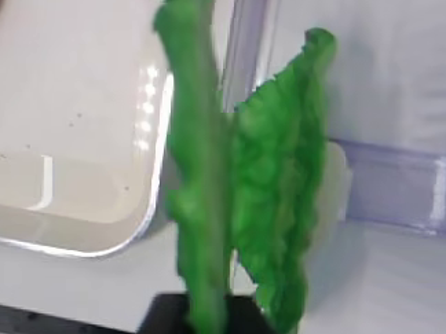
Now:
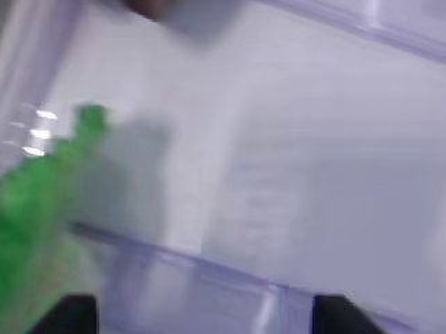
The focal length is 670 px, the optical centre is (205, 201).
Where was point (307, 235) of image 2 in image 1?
out of view
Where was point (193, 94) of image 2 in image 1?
[385, 7]
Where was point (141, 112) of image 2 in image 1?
[342, 32]
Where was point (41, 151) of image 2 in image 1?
[266, 81]
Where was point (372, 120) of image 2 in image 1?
out of view
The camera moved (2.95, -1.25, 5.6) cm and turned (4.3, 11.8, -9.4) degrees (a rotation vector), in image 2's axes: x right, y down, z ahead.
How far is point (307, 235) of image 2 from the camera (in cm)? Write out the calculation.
In image 1: out of view, so can't triangulate
Estimated depth ≈ 23.8 cm
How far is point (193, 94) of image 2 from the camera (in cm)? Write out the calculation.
In image 1: (385, 7)
Lens distortion: small
Corrected for the turn = (385, 7) rotated by (-4.3, -11.8, 9.4) degrees = (265, 85)
Parallax in x = 265 − 193 = 72 px
Pixels from centre = 265 − 205 = 60 px
Depth = (focal length × move right − pixels from centre × move ahead) / parallax = (670 × 2.95 − 60 × 5.6) / 72 = (1976.5 − 336) / 72 = 1640.5 / 72 = 22.8 cm
